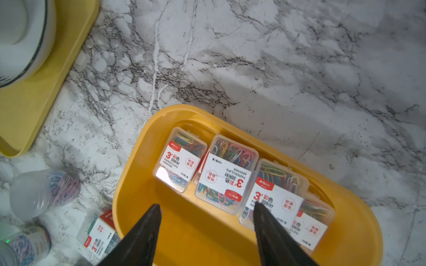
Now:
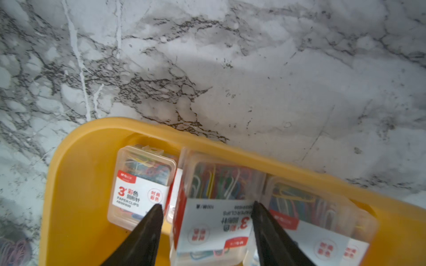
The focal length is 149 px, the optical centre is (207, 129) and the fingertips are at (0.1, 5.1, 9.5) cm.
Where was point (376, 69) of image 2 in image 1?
[349, 115]
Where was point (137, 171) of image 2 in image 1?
[181, 145]
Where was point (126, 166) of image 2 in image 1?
[174, 140]
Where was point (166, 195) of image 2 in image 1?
[197, 164]
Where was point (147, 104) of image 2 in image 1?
[194, 103]
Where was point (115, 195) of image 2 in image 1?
[163, 157]
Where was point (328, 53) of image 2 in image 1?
[319, 98]
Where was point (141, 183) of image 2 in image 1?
[183, 152]
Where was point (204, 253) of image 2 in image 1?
[213, 194]
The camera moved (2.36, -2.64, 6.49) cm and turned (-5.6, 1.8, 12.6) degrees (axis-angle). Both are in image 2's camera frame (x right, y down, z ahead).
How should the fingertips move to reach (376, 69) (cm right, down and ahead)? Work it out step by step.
Same point in image 1: (349, 115)
Lens distortion: small
Without the rotation = (349, 115) rotated by (5.6, -1.8, -12.6) degrees = (336, 71)
Shift in x = 336 - 376 = -40 px
Pixels from centre = 336 - 207 = 129 px
Depth = (focal length * move right - pixels from centre * move ahead) / shift = (149 * 2.36 - 129 * 6.49) / (-40) = (351.64 - 837.21) / (-40) = -485.57 / (-40) = 12.1 cm
Right of the camera: about 13.8 cm
Down from the camera: about -4.5 cm
Offset = (right, down, depth) - fingertips = (13.8, -4.5, 12.1) - (0.1, 5.1, 9.5) = (13.7, -9.6, 2.6) cm
Between the fingers? no
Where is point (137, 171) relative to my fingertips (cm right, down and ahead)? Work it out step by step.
Same point in image 1: (181, 145)
Lens distortion: small
Without the rotation = (181, 145) rotated by (5.6, -1.8, -12.6) degrees = (179, 136)
Shift in x = 179 - 137 = 42 px
Pixels from centre = 179 - 207 = -28 px
Depth = (focal length * move right - pixels from centre * move ahead) / shift = (149 * 2.36 - (-28) * 6.49) / 42 = (351.64 - (-181.72)) / 42 = 533.36 / 42 = 12.7 cm
Right of the camera: about -6.0 cm
Down from the camera: about 3.4 cm
Offset = (right, down, depth) - fingertips = (-6.0, 3.4, 12.7) - (0.1, 5.1, 9.5) = (-6.1, -1.7, 3.2) cm
Between the fingers? no
